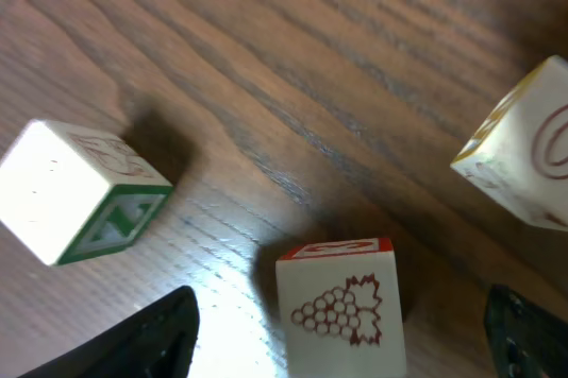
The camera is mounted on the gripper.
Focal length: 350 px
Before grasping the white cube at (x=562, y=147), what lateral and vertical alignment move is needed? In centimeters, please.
5.2 cm right / 4.8 cm up
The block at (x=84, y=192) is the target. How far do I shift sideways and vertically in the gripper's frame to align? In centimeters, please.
6.8 cm left / 3.2 cm up
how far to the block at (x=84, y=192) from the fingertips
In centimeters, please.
7.6 cm
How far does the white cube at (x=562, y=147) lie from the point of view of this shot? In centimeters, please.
7.8 cm
